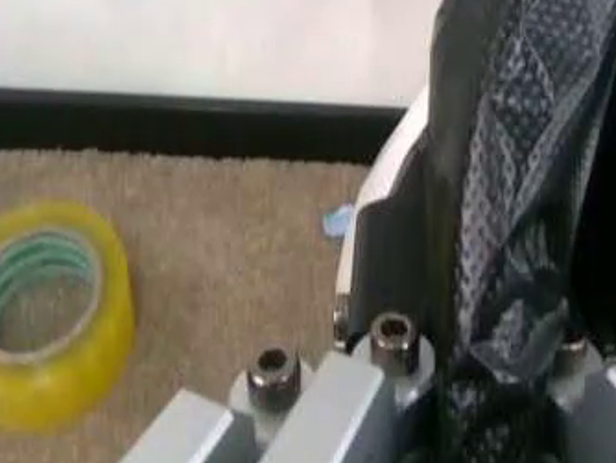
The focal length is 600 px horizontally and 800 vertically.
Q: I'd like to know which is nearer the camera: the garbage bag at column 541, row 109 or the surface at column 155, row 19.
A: garbage bag at column 541, row 109
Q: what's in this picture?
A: a yellow roll of tape sits on a beige carpet near a wall with a black baseboard, with a crinkled black plastic bag on the right and metal gripper parts with bolts at the bottom.
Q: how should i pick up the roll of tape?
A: grip it gently by the ring's wall.
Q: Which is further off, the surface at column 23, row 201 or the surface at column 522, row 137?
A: surface at column 23, row 201
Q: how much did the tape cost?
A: i can't tell the price from a photo.
